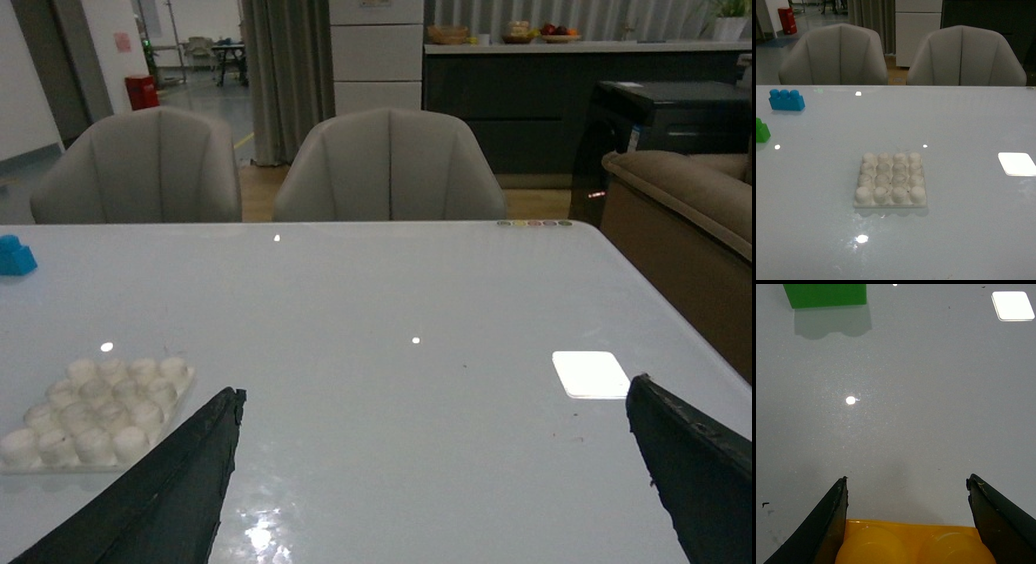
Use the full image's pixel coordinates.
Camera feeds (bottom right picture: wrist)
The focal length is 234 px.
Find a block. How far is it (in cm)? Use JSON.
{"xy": [913, 544], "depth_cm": 8.0}
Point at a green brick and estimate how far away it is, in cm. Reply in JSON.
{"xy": [825, 295], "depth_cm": 18.6}
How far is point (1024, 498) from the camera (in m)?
0.143
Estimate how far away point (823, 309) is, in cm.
19.7
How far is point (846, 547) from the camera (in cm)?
7.5
